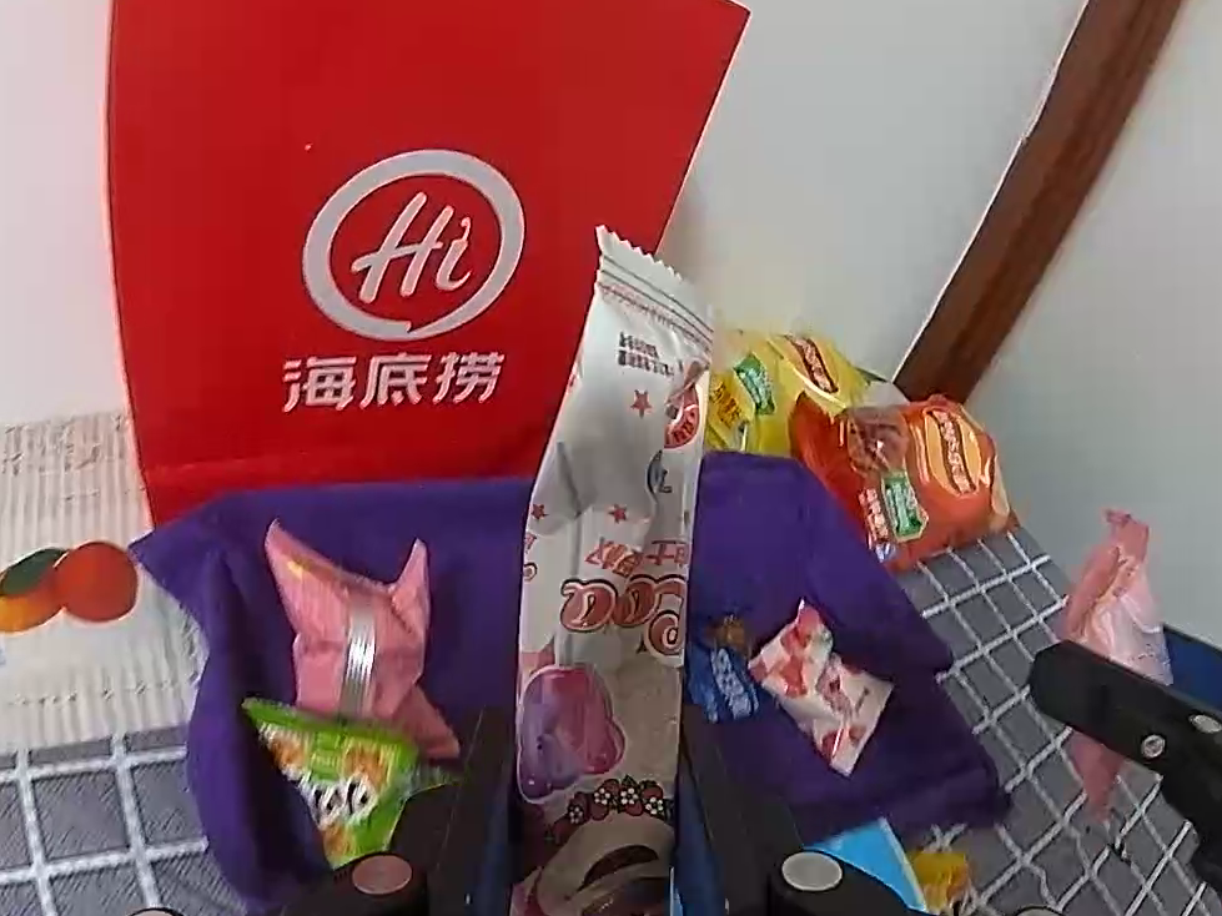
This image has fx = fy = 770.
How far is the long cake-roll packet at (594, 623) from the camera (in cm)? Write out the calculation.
Physical size: about 2.1 cm
Opposite edges: (521, 620), (684, 628)
Size in pixels = sqrt((684 - 521)^2 + (628 - 620)^2) = 163 px
Distance from the camera = focal length * physical size / size in pixels = 770 * 2.1 / 163 = 9.9 cm
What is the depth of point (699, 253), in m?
0.51
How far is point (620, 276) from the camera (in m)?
0.09
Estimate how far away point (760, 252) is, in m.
0.53
